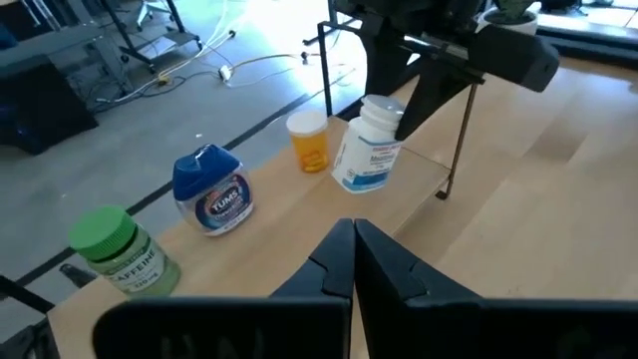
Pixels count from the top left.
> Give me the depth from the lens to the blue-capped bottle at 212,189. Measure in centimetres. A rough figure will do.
Roughly 28 cm
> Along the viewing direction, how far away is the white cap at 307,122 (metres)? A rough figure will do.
Roughly 0.36 m
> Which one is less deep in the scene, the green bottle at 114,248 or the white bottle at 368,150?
The green bottle
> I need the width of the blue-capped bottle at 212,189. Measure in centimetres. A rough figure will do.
Roughly 7 cm
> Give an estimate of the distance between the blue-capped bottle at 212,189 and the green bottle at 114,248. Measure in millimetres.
Roughly 86 mm
